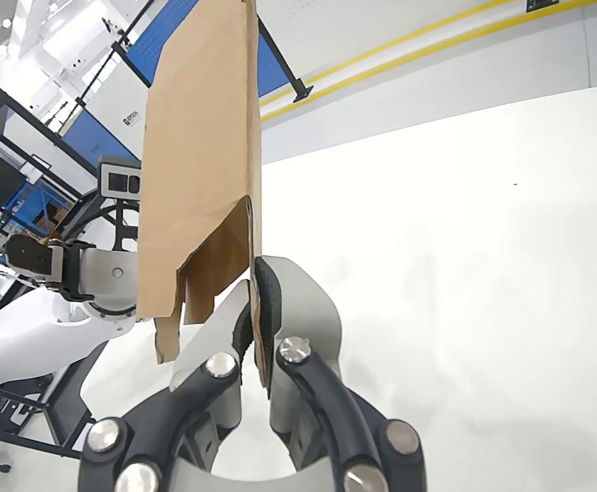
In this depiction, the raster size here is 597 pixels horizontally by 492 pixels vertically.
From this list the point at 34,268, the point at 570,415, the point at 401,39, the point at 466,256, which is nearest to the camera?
the point at 34,268

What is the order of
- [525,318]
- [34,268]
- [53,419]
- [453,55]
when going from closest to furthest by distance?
[34,268] → [525,318] → [53,419] → [453,55]

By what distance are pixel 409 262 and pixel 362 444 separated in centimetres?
30.1

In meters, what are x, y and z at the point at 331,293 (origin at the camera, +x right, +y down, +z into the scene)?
(0.036, 0.062, 0.373)

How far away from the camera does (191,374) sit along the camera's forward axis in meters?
0.075

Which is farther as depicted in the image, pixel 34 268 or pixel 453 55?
pixel 453 55

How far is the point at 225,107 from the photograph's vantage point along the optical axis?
0.105 metres

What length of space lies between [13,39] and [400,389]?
558.8 cm

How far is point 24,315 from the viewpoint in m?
0.303

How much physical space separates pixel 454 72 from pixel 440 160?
159.3 centimetres

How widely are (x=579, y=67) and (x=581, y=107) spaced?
1.335 metres

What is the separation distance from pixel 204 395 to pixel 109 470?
24mm

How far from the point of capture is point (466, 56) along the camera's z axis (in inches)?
66.28

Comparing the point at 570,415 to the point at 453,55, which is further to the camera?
the point at 453,55

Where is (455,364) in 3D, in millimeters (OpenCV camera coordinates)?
(128, 101, 259)

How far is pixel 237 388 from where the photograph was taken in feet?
0.254

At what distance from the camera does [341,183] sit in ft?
1.608

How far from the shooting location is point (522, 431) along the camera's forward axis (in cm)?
21.1

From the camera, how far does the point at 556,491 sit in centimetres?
18.2

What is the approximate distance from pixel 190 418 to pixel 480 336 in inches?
10.46

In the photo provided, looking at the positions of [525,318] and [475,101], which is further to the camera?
[475,101]

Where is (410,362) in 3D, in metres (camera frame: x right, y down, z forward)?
(0.098, 0.107, 0.278)

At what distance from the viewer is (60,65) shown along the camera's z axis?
3651mm
